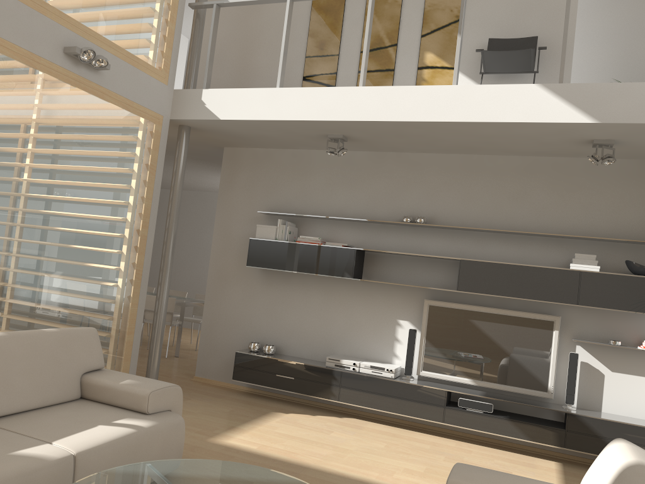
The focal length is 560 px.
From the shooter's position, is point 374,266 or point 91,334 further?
point 374,266

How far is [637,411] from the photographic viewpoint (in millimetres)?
4770

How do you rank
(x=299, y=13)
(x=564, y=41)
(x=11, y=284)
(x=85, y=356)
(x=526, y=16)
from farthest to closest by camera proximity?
(x=299, y=13) → (x=526, y=16) → (x=564, y=41) → (x=11, y=284) → (x=85, y=356)

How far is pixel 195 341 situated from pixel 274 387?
155 inches

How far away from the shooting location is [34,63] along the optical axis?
13.2 feet

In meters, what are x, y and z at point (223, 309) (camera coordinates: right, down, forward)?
(-1.12, 0.77, 6.32)

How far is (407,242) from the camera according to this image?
221 inches

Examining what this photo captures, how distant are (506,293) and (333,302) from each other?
177 centimetres

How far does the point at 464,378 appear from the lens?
5.22 metres

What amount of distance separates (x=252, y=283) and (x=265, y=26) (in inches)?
117

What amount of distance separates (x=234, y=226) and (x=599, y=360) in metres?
3.93

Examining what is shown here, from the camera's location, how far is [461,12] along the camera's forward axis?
180 inches

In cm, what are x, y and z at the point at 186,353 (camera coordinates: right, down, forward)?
(-195, 161, 803)

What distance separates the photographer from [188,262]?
435 inches

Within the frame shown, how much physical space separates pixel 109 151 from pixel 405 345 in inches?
130

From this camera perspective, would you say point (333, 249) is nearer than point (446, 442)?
No

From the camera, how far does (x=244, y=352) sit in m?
5.84

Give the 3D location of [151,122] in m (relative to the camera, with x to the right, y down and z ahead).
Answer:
(-1.60, -1.12, 5.24)

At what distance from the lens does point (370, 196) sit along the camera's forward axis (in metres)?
5.81

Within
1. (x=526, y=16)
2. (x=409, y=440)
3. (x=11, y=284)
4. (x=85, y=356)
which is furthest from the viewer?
(x=526, y=16)

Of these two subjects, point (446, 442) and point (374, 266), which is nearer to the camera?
point (446, 442)

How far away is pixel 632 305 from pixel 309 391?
9.84 feet

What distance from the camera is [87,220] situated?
15.2 ft
